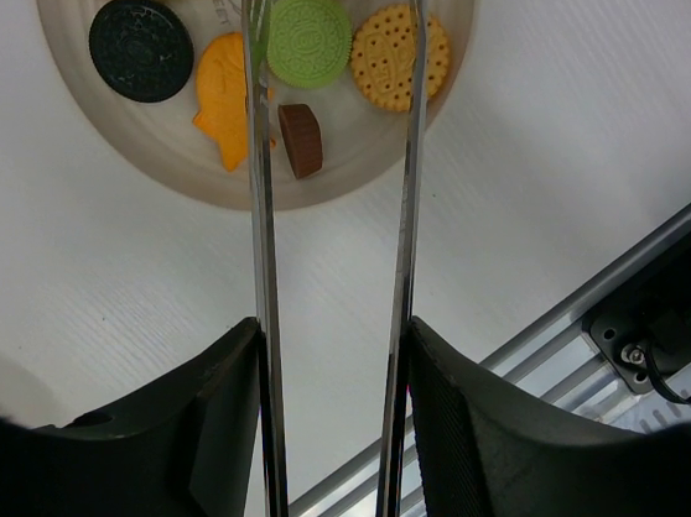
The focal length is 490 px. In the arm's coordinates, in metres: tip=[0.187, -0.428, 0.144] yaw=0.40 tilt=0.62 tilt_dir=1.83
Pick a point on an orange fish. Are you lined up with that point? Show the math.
Orange fish: pixel (221, 87)
Spot straight below the gripper: (312, 243)
Offset right in the image ≈ -0.042 m
Offset up in the image ≈ 0.082 m
Image right, in the arm's axes = (cos(yaw), sin(yaw)) = (cos(0.40), sin(0.40)) = (0.921, 0.389)
Image up, in the arm's axes = (-sin(yaw), cos(yaw)) = (-0.389, 0.921)
Move = offset right × image right + offset up × image up = -0.042 × (0.921, 0.389) + 0.082 × (-0.389, 0.921) = (-0.071, 0.059) m
Target = tip + move = (0.187, -0.428) + (-0.071, 0.059) = (0.116, -0.369) m
Distance to move = √((-0.071)² + 0.059²) = 0.092 m
Lined up (within 0.02 m)? 0.092 ≥ 0.02, so no
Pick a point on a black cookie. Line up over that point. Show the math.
Black cookie: pixel (139, 42)
Spot straight below the gripper: (312, 243)
Offset right in the image ≈ -0.078 m
Offset up in the image ≈ 0.101 m
Image right, in the arm's axes = (cos(yaw), sin(yaw)) = (cos(0.40), sin(0.40)) = (0.921, 0.389)
Image up, in the arm's axes = (-sin(yaw), cos(yaw)) = (-0.389, 0.921)
Move = offset right × image right + offset up × image up = -0.078 × (0.921, 0.389) + 0.101 × (-0.389, 0.921) = (-0.111, 0.063) m
Target = tip + move = (0.187, -0.428) + (-0.111, 0.063) = (0.076, -0.365) m
Distance to move = √((-0.111)² + 0.063²) = 0.128 m
Lined up before the move (within 0.02 m)? 0.128 ≥ 0.02, so no
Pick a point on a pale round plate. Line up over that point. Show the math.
Pale round plate: pixel (157, 139)
Spot straight below the gripper: (312, 243)
Offset right in the image ≈ -0.077 m
Offset up in the image ≈ 0.059 m
Image right, in the arm's axes = (cos(yaw), sin(yaw)) = (cos(0.40), sin(0.40)) = (0.921, 0.389)
Image up, in the arm's axes = (-sin(yaw), cos(yaw)) = (-0.389, 0.921)
Move = offset right × image right + offset up × image up = -0.077 × (0.921, 0.389) + 0.059 × (-0.389, 0.921) = (-0.094, 0.024) m
Target = tip + move = (0.187, -0.428) + (-0.094, 0.024) = (0.093, -0.404) m
Distance to move = √((-0.094)² + 0.024²) = 0.097 m
Lined up before the move (within 0.02 m)? 0.097 ≥ 0.02, so no
